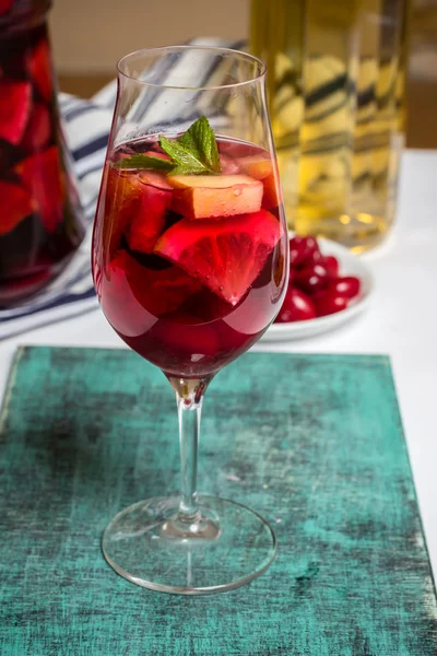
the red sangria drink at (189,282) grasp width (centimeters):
7
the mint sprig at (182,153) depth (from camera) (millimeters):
616
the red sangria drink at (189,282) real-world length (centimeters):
22
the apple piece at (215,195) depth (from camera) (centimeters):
61
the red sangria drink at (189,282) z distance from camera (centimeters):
62
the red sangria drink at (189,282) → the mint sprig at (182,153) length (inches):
2
